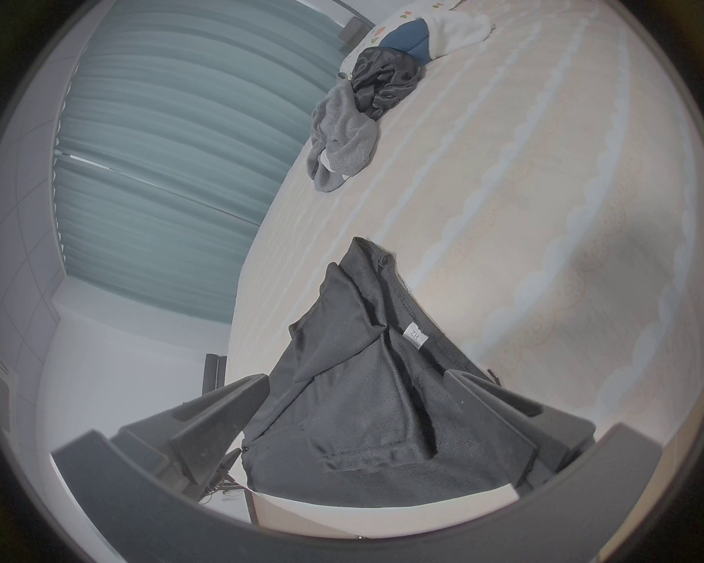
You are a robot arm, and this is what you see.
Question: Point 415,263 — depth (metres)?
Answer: Looks like 0.166 metres.

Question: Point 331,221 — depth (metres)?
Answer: Looks like 0.325 metres.

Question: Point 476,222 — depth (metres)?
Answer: Looks like 0.129 metres.

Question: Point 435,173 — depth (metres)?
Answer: Looks like 0.171 metres.

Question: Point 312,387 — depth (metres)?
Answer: Looks like 0.232 metres.

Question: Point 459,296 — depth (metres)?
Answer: Looks like 0.127 metres.

